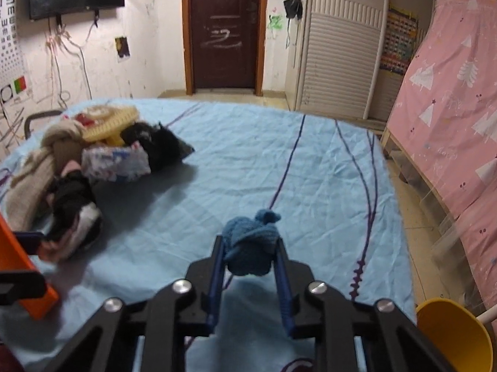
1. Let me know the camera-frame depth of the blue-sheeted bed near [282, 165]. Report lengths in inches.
From the lens, the blue-sheeted bed near [282, 165] is about 8.6 inches away.
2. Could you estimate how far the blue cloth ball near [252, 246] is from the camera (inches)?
The depth of the blue cloth ball near [252, 246] is 4.1 inches.
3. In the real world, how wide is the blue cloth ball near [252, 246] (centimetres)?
From the image, the width of the blue cloth ball near [252, 246] is estimated at 2.6 centimetres.
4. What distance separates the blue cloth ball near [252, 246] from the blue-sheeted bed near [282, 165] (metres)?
The distance of the blue cloth ball near [252, 246] from the blue-sheeted bed near [282, 165] is about 0.129 metres.
